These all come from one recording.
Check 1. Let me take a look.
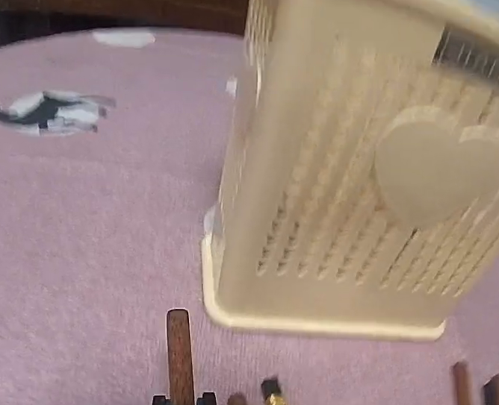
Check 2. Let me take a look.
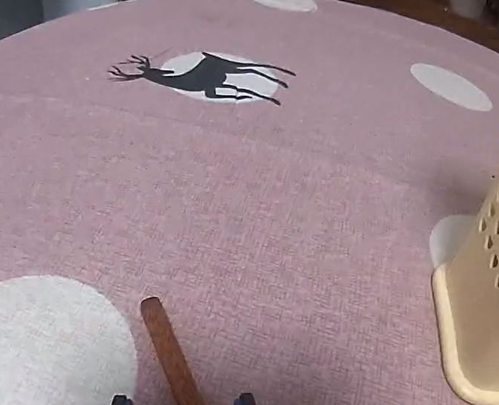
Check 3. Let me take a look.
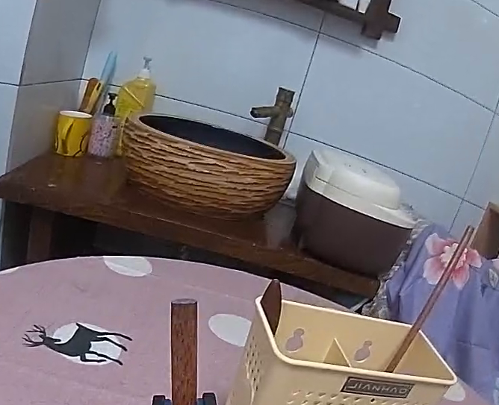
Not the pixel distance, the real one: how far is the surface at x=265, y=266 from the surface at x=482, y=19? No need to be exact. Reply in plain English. The vector from the surface at x=265, y=266 to the surface at x=482, y=19 has a length of 1034 millimetres.
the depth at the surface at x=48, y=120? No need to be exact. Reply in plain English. From the viewpoint of this photo, the surface at x=48, y=120 is 1018 millimetres away.
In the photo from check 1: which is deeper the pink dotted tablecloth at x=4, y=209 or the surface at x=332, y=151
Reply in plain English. Measured from the camera, the farther of the pink dotted tablecloth at x=4, y=209 and the surface at x=332, y=151 is the pink dotted tablecloth at x=4, y=209.
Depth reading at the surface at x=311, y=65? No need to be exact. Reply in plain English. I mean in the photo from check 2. The camera's distance to the surface at x=311, y=65 comes out to 308 millimetres.
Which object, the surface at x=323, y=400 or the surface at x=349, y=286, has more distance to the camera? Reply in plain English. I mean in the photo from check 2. Measured from the camera, the farther of the surface at x=323, y=400 and the surface at x=349, y=286 is the surface at x=349, y=286.
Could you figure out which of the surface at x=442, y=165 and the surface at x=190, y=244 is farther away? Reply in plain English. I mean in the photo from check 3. Comparing the surface at x=442, y=165 with the surface at x=190, y=244, the object at greater depth is the surface at x=442, y=165.
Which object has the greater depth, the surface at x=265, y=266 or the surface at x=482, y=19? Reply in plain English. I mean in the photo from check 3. Ranking the surface at x=265, y=266 and the surface at x=482, y=19 by depth, the farther comes out as the surface at x=482, y=19.
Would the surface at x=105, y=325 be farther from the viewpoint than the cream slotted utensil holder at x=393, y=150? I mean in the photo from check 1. yes
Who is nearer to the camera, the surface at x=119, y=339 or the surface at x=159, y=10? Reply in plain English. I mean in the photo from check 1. Between the surface at x=119, y=339 and the surface at x=159, y=10, the one more in the foreground is the surface at x=119, y=339.
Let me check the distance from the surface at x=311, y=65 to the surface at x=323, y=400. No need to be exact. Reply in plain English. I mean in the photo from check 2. The estimated distance from the surface at x=323, y=400 to the surface at x=311, y=65 is 237 millimetres.
